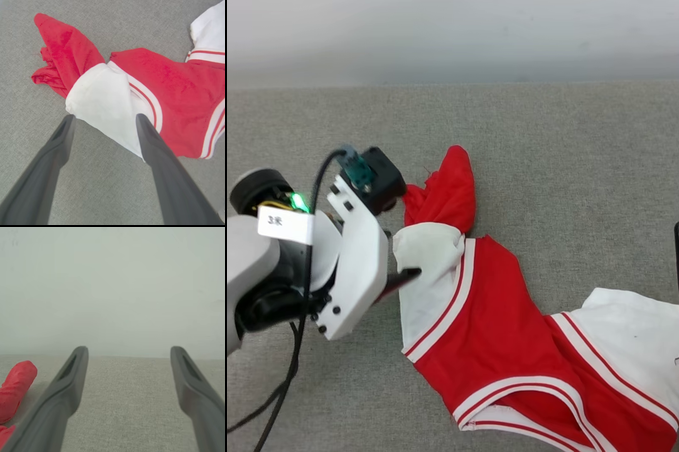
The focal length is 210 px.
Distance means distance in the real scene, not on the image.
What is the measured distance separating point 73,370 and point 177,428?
208mm

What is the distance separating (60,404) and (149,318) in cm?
53.1

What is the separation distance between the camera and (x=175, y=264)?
515mm

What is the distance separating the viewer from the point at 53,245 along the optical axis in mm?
567

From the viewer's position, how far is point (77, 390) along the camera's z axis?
87 millimetres

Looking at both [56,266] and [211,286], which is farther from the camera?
[56,266]

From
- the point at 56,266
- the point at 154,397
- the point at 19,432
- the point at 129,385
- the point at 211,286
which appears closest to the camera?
the point at 19,432

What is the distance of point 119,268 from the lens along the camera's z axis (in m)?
0.55

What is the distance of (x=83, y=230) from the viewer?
53.3cm

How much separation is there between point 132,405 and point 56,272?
45.2 cm

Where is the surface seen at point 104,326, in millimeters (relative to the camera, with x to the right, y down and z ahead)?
(-25, -41, 630)

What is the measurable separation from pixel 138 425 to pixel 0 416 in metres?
0.17

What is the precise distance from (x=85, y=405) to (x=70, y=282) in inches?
15.66

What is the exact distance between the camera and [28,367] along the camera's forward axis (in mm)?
333

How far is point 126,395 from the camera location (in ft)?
1.04

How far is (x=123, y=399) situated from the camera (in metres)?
0.31

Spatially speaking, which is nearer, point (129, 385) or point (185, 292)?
point (129, 385)

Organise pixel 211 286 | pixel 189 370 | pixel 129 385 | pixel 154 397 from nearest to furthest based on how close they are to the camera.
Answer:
pixel 189 370
pixel 154 397
pixel 129 385
pixel 211 286

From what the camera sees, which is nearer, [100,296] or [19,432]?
[19,432]

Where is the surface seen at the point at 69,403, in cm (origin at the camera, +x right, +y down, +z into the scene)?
(-1.7, 2.5, 8.3)

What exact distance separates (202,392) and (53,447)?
2.17 inches

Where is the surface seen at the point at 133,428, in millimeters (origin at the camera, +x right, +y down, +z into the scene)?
(27, 110, 257)

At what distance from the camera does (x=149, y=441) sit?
0.24 m
